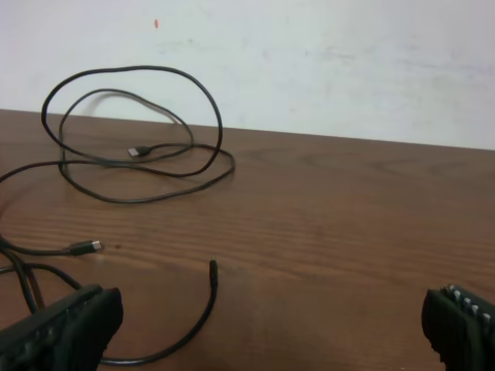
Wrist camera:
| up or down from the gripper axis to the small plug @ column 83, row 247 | down |
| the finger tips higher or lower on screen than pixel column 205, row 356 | higher |
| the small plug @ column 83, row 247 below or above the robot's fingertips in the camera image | above |
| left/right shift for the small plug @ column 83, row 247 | 18.6 centimetres to the left |
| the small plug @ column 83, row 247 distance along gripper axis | 19.3 centimetres |
